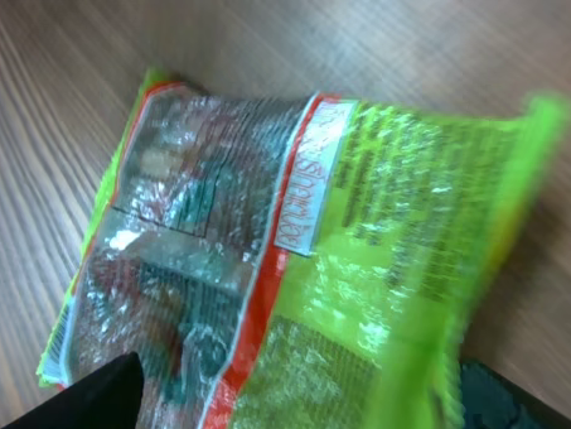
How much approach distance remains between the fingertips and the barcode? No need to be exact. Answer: About 0.05 meters, forward only.
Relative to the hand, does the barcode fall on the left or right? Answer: That's left.
